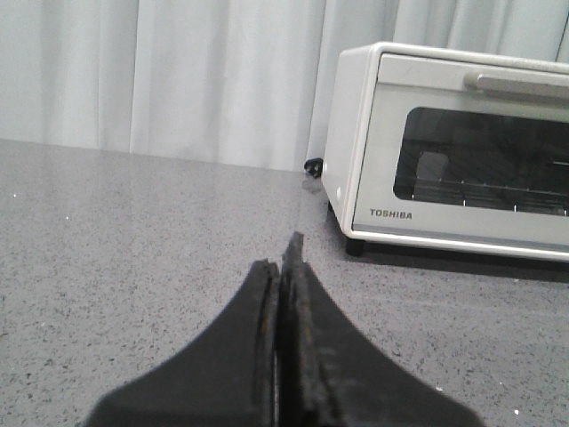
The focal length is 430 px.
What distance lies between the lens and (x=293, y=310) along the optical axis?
0.10 meters

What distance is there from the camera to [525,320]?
36.1 cm

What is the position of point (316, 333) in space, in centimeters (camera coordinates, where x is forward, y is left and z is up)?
(8.1, -0.6, -2.6)

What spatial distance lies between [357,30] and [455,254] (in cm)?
43.2

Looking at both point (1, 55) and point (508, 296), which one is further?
point (1, 55)

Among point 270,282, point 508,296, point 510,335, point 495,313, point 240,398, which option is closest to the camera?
point 240,398

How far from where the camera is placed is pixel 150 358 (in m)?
0.27

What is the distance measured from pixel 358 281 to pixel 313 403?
0.34 metres

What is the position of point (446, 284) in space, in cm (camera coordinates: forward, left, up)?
(41.0, -15.1, -8.5)

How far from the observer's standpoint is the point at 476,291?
40.4cm

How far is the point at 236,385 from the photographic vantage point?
6.2cm

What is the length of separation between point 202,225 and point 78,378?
254 mm

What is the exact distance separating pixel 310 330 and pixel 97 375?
212mm

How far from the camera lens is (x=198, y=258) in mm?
404

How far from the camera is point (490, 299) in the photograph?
1.284ft

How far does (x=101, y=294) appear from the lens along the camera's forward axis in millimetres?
329

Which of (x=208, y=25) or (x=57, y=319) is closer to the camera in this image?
(x=57, y=319)

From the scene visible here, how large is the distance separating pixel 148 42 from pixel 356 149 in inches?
19.22

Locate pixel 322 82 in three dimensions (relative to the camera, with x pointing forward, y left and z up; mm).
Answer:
(753, -64, 192)

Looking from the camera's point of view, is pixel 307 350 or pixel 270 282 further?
pixel 270 282

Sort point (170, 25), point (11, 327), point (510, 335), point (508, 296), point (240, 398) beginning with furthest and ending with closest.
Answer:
point (170, 25) > point (508, 296) > point (510, 335) > point (11, 327) > point (240, 398)

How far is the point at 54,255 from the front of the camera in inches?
14.99

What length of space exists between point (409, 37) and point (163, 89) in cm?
42.0
